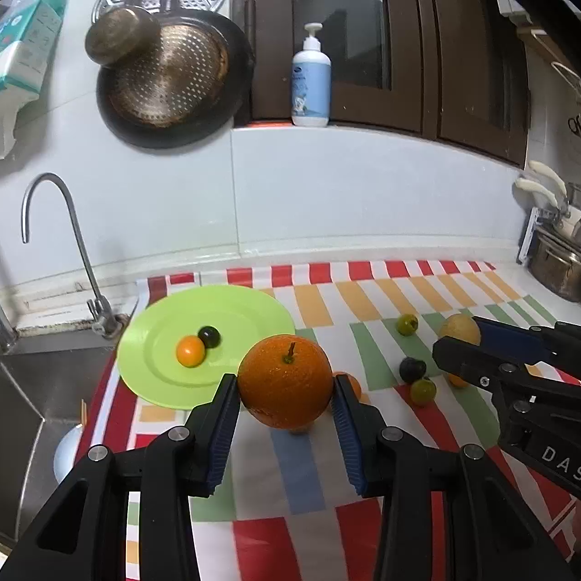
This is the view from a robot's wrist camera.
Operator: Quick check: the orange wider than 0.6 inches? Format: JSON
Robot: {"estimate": true}
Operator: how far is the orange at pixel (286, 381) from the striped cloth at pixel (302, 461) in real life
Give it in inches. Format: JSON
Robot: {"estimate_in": 6.2}
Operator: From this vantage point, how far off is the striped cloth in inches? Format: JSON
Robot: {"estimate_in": 8.4}
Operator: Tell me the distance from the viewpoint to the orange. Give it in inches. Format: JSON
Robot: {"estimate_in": 3.8}
